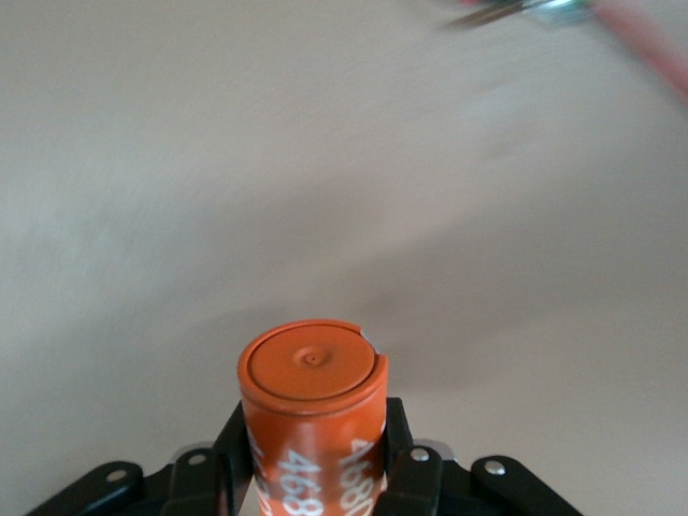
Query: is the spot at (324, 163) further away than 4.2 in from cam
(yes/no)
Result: yes
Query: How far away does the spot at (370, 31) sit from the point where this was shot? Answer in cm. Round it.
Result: 17 cm
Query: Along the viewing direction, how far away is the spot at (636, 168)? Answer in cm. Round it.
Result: 19 cm
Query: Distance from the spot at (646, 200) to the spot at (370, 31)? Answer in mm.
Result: 149 mm
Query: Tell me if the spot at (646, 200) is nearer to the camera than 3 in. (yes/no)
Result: no
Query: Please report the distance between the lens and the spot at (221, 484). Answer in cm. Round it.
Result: 11 cm
